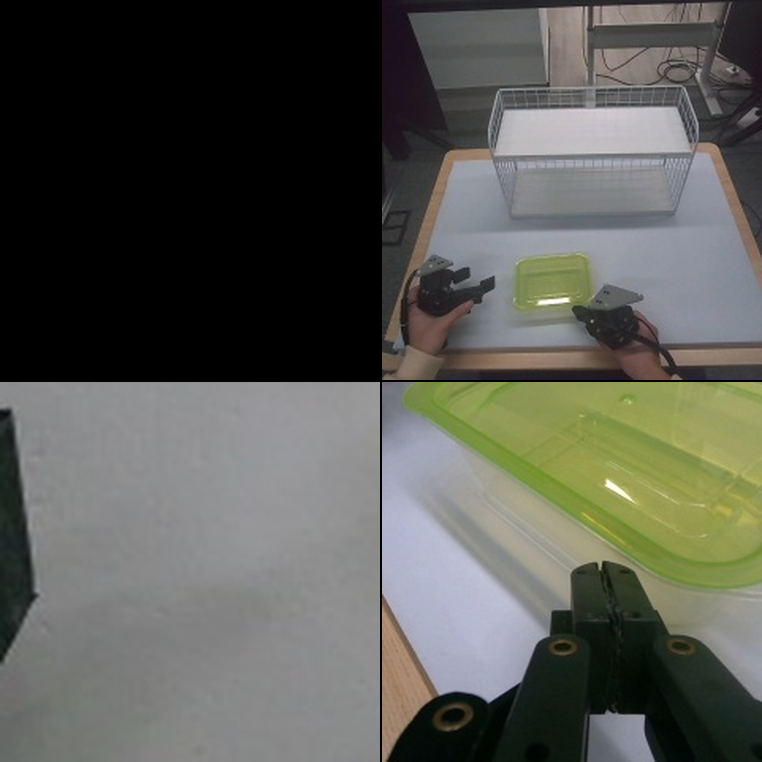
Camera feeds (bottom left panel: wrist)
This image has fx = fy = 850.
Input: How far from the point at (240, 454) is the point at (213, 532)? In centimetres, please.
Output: 1.7 cm
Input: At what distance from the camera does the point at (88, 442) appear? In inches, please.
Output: 5.6 in
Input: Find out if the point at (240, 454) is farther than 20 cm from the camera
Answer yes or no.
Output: No
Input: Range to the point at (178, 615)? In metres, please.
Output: 0.133 m
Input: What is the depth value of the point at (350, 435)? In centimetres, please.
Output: 15.8 cm
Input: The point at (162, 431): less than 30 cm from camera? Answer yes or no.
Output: Yes
